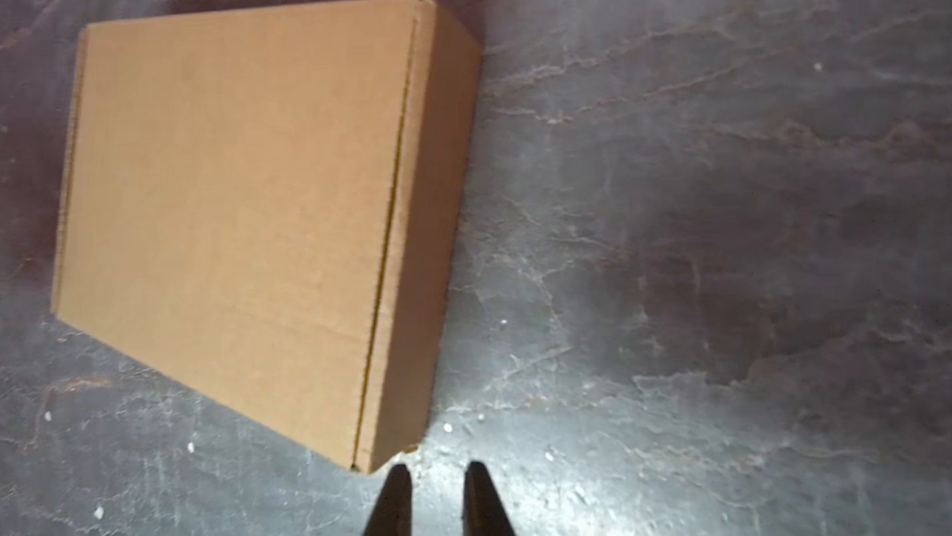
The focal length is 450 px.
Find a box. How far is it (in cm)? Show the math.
Location: (271, 132)
Edge pixels: (228, 405), (287, 7)
Span in the image = √((287 - 228)² + (405 - 7)²) = 402 px
True span ≈ 13.9 cm
Distance from the camera = focal length · true span / span in the image = 450 · 13.9 / 402 = 15.6 cm
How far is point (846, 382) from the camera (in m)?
0.120
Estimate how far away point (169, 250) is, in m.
0.189
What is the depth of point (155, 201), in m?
0.194
